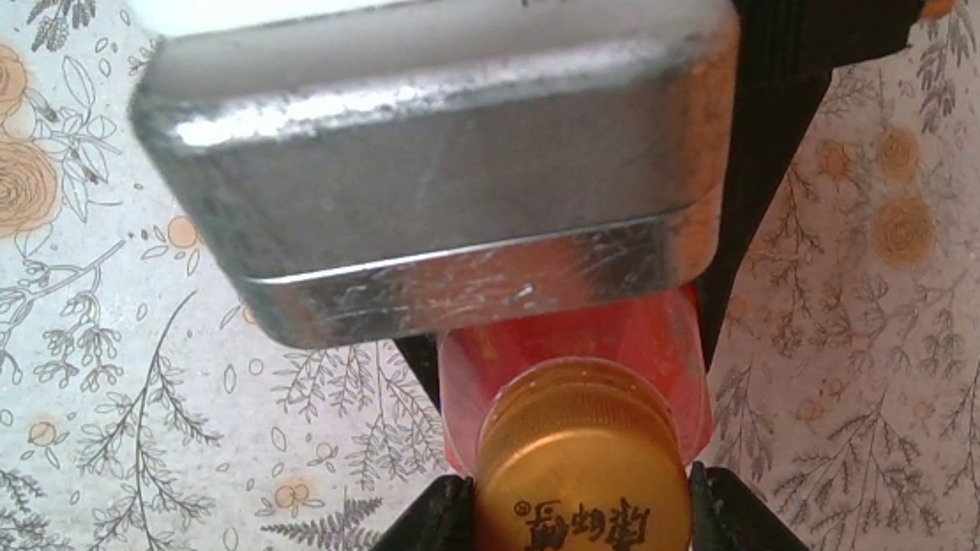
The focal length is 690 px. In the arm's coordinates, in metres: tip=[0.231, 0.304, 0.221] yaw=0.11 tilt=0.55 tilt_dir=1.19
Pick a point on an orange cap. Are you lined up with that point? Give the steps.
Orange cap: at (578, 523)
Where the gripper would land: (582, 503)
Offset right in the image: about -0.002 m
Offset up in the image: about 0.000 m
Image right, in the arm's axes = (cos(yaw), sin(yaw)) = (cos(0.11), sin(0.11)) = (0.994, 0.110)
Image up, in the arm's axes = (-sin(yaw), cos(yaw)) = (-0.110, 0.994)
Move = offset right * image right + offset up * image up = -0.002 * (0.994, 0.110) + 0.000 * (-0.110, 0.994) = (-0.002, 0.000) m
Goal = tip + move = (0.231, 0.304) + (-0.002, 0.000) = (0.229, 0.304) m
Distance to move = sqrt((-0.002)^2 + 0.000^2) = 0.002 m
Lined up (within 0.02 m)? 0.002 < 0.02, so yes
